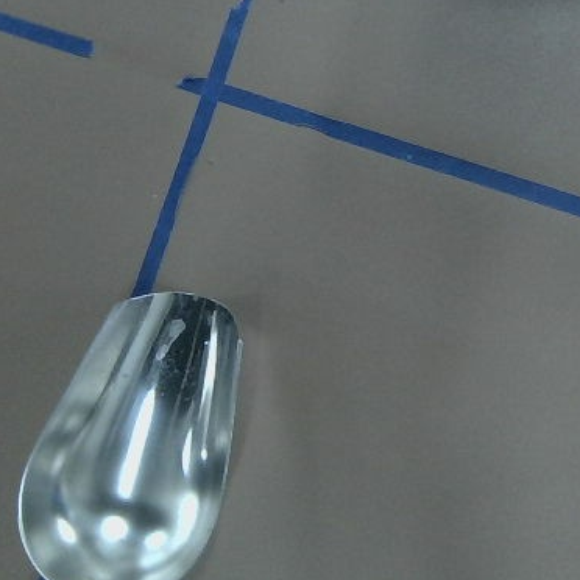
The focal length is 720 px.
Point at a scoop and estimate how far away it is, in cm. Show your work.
Pixel: (125, 473)
Endpoints: (42, 433), (225, 479)
Apparent span = √((225 − 42)² + (479 − 433)²) = 189 px
Physical span ≈ 9.5 cm
Distance from the camera = focal length × physical span / apparent span = 720 × 9.5 / 189 = 36.2 cm
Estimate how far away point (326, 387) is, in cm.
38.0
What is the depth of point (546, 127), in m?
0.376
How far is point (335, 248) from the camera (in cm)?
38.2
